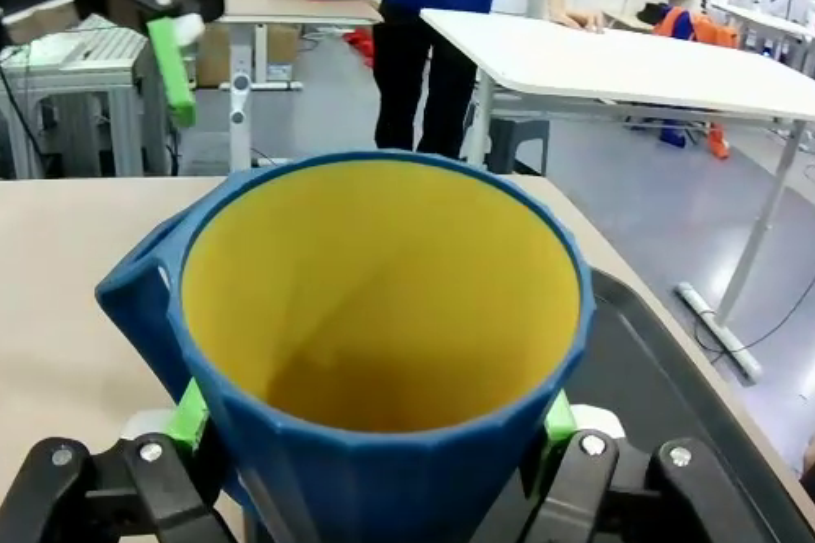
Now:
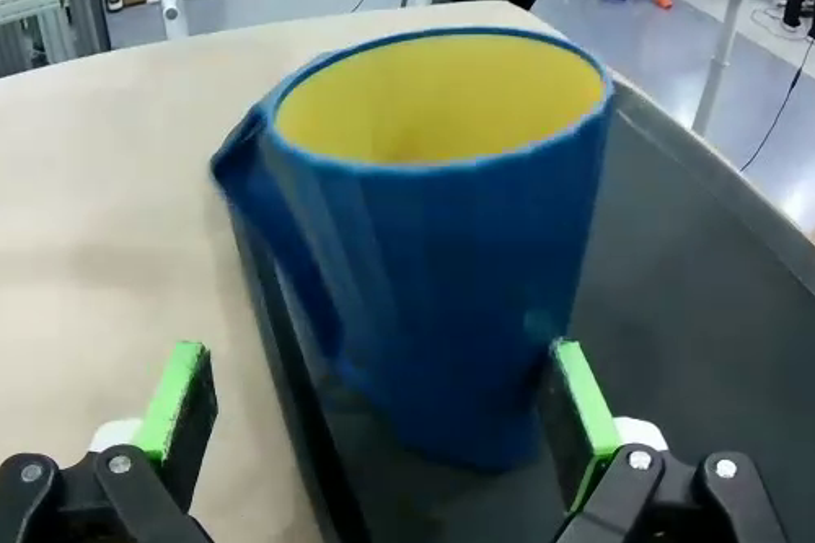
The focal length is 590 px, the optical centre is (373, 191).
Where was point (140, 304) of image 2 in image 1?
hidden
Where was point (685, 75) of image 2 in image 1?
[729, 232]
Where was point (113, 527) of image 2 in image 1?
on the gripper
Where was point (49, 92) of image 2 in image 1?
[105, 208]
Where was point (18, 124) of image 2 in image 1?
[72, 236]
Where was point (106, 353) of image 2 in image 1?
hidden
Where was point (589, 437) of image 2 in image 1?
on the gripper
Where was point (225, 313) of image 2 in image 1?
hidden
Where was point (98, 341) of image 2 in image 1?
hidden
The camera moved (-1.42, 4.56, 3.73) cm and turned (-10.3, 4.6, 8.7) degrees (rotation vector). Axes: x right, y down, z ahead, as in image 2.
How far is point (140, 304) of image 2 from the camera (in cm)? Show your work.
Match in image 1: hidden, so can't triangulate
Estimated depth ≈ 24.1 cm
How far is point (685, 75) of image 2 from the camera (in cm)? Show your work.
Match in image 1: (729, 232)
Lens distortion: too large to triangulate
Estimated depth ≈ 238.1 cm
